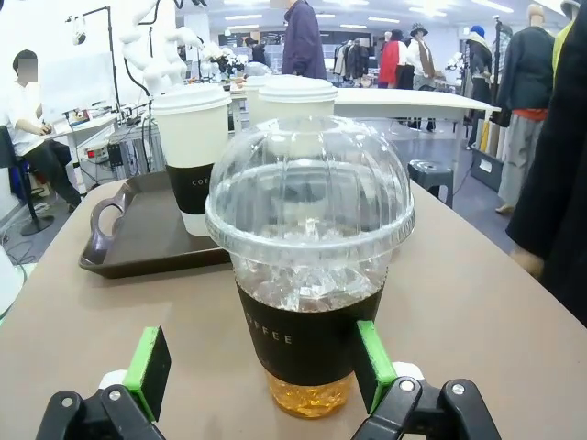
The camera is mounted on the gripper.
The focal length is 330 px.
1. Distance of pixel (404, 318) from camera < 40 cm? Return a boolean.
true
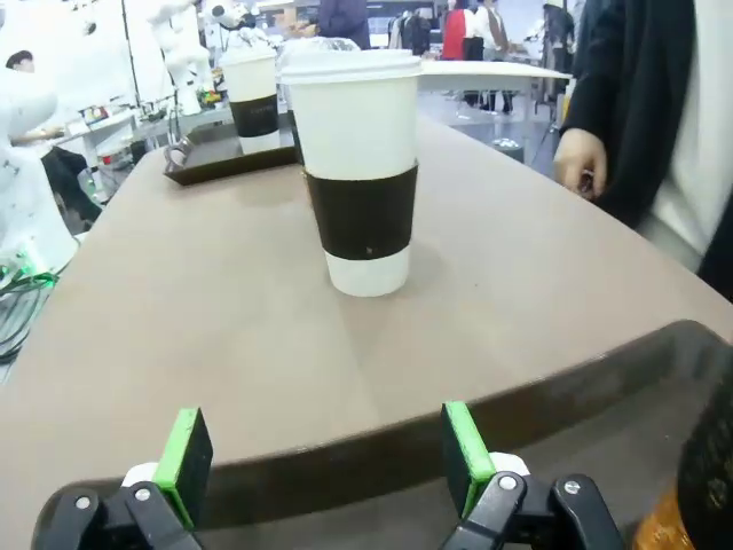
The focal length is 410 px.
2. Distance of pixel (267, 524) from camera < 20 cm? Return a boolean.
true
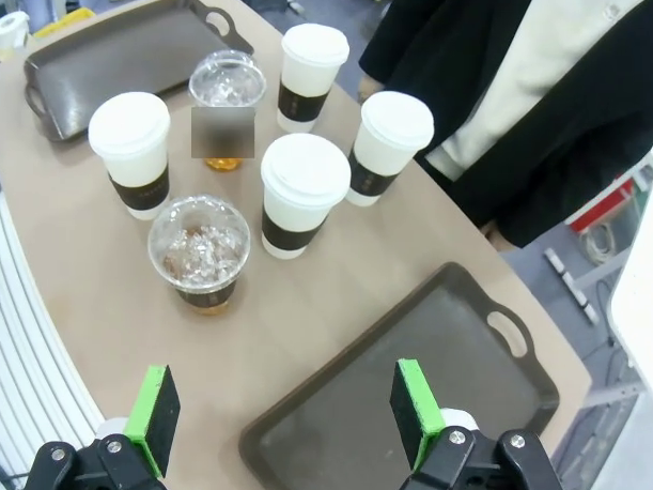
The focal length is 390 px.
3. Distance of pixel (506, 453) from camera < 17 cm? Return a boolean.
true
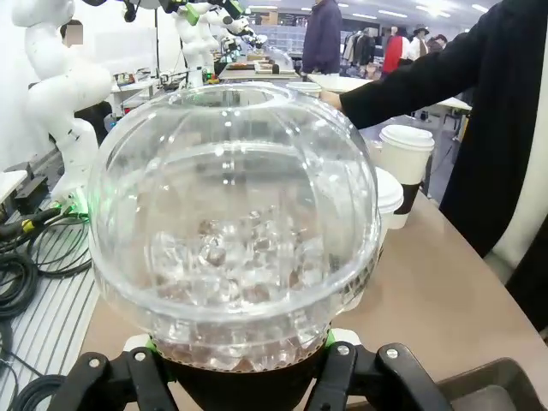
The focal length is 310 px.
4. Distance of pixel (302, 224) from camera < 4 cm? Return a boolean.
false
